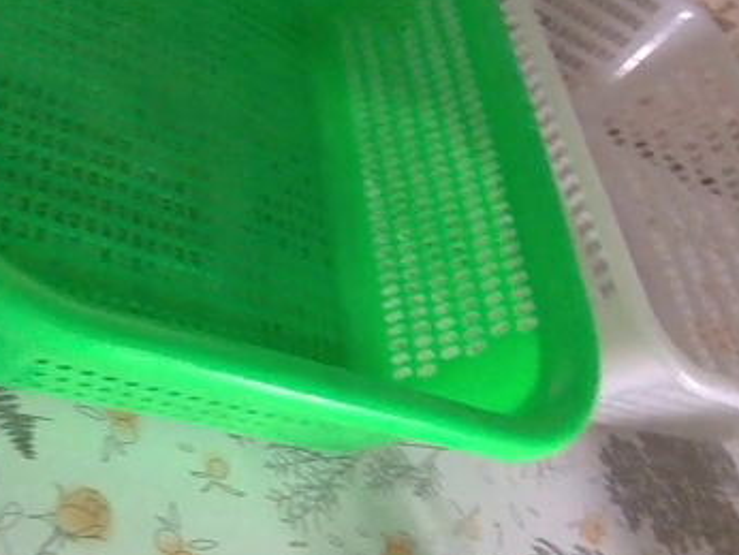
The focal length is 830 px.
Tell me how far into the scene the spot at (x=729, y=528) sits, measured from the camera. Give it in mm. No need to be exact.
Answer:
523
Give me the range from the camera to the spot at (x=272, y=381). Give it in mm. No need to be exact.
Answer:
210
Please compare the spot at (x=535, y=513) and the spot at (x=178, y=346) and say which is nearer to the camera.
Answer:
spot at (x=178, y=346)
Under 700 millimeters from the camera, the spot at (x=112, y=127)? Return a boolean.
Answer:
true
